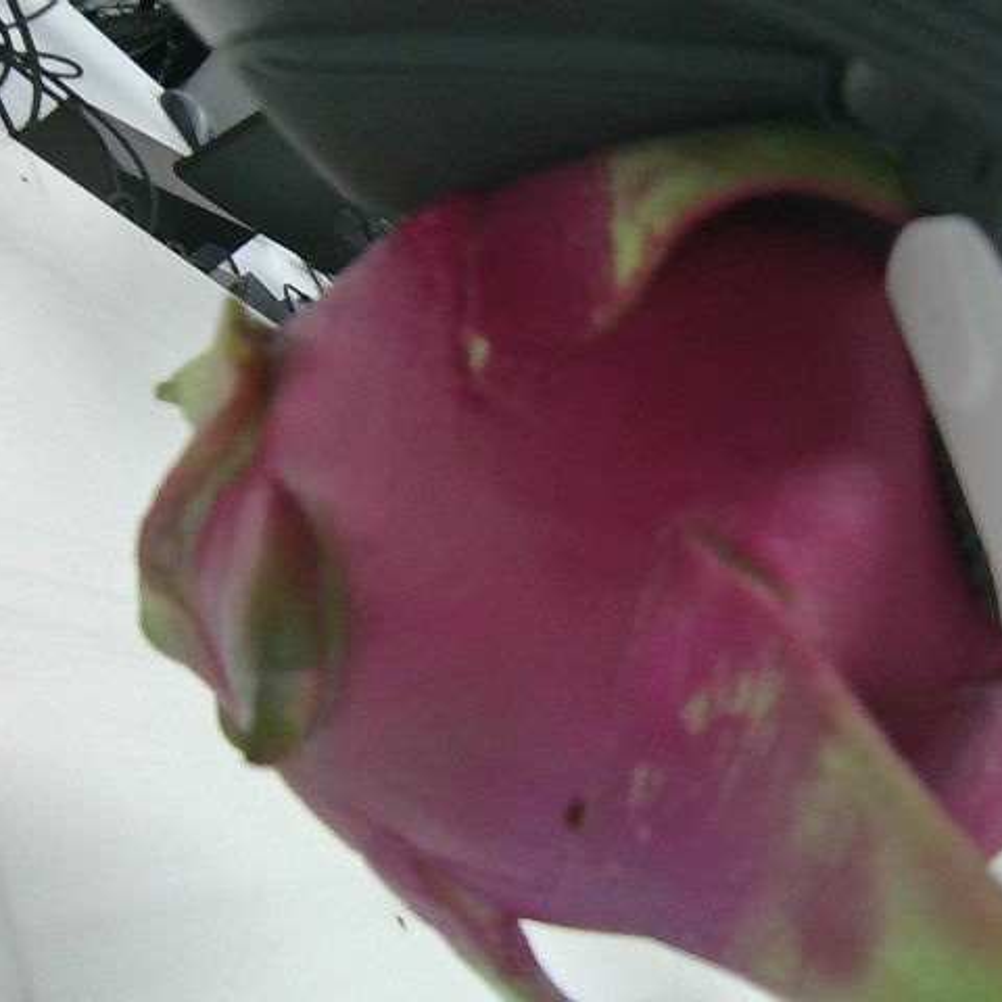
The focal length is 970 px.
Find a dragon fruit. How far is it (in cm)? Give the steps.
Location: (550, 547)
Edges: (462, 194), (670, 944)
Size in pixels = sqrt((670 - 462)**2 + (944 - 194)**2) = 778 px
Physical size ~ 7.6 cm
Depth = focal length * physical size / size in pixels = 970 * 7.6 / 778 = 9.5 cm
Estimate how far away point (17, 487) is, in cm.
40.2
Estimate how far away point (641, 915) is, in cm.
9.6
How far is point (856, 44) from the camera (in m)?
0.070
